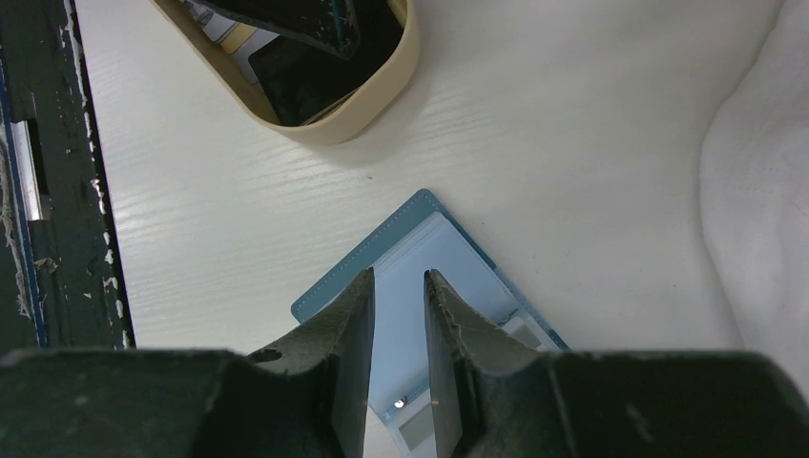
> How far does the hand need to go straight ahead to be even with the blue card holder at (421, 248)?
Approximately 1.9 in
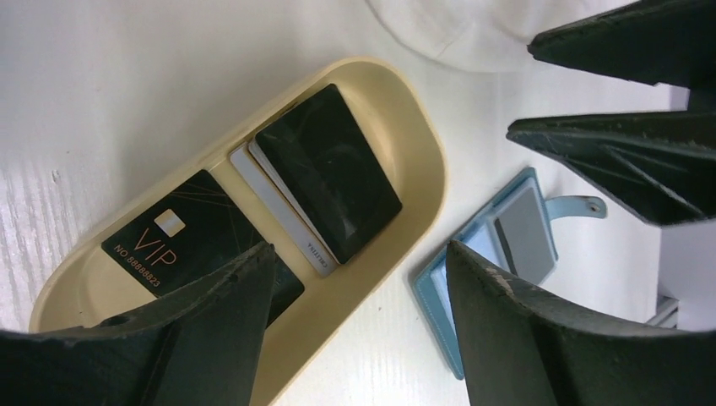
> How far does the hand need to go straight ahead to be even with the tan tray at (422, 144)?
Approximately 3.0 in
